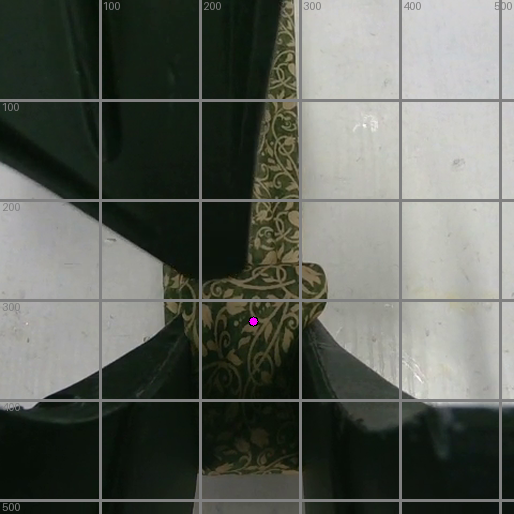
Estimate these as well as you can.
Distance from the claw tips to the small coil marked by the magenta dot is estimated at 3.1 cm.
